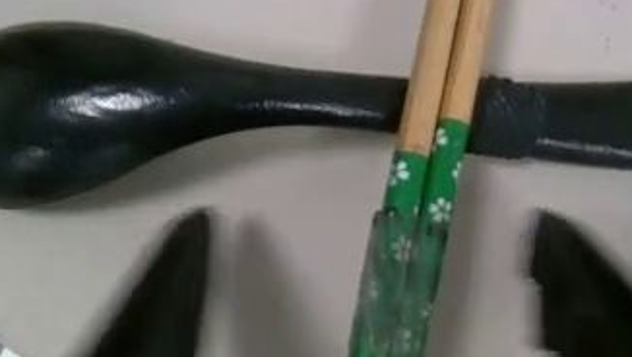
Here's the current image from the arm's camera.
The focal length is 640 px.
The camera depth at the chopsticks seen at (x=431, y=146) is 12.3 centimetres.
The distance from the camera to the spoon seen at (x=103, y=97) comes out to 12.3 centimetres.
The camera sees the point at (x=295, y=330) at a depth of 13.8 centimetres.
